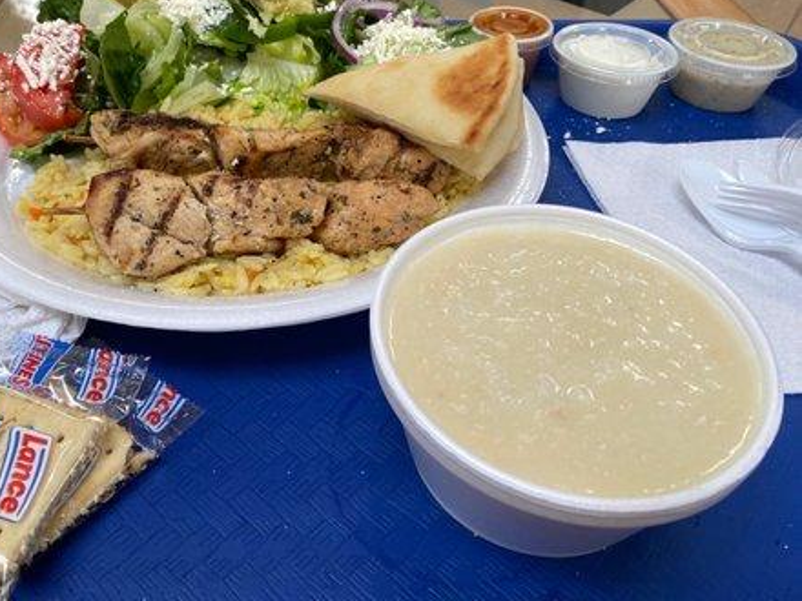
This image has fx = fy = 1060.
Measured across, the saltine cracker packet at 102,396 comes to 5.9cm.
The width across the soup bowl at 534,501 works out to 11.3cm.
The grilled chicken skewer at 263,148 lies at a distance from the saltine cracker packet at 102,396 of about 13.8cm.
